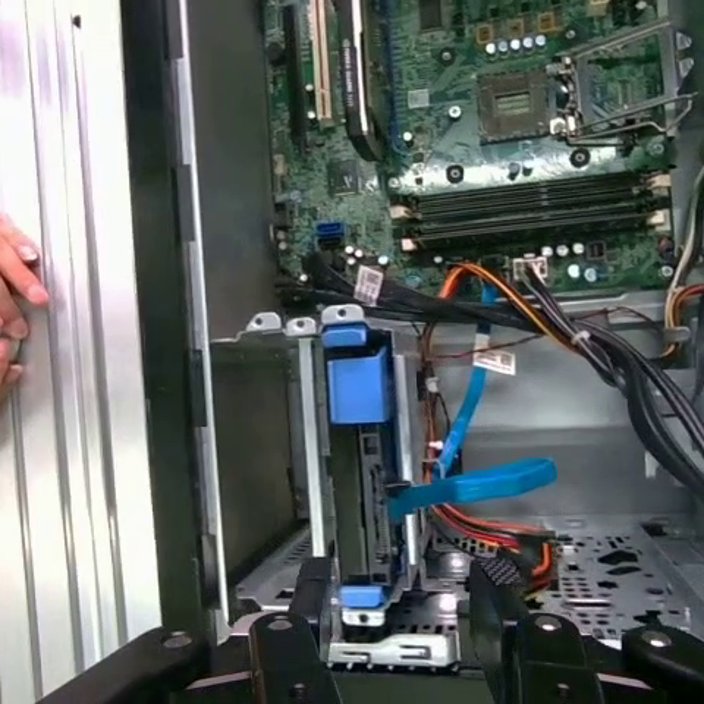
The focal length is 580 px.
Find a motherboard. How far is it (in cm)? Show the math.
Pixel: (495, 132)
Opposite edges: (273, 147), (672, 147)
Size in pixels = 672 − 273 = 399 px
Actual size ≈ 25.0 cm
Depth = focal length × actual size / size in pixels = 580 × 25.0 / 399 = 36.3 cm
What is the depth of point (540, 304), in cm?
31.1
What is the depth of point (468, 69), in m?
0.366
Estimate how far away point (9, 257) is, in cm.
44.1
